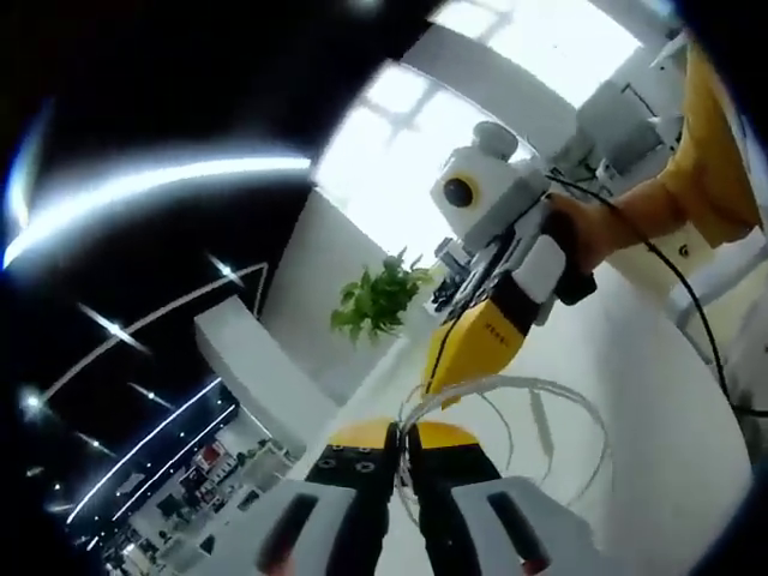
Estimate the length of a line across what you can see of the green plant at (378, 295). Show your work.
Real span: about 38.1 cm
Edges: (351, 339), (404, 255)
Apparent span = sqrt((404 - 351)^2 + (339 - 255)^2) = 99 px
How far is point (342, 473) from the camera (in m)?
0.064
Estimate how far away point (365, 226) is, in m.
2.470
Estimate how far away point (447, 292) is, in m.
1.020
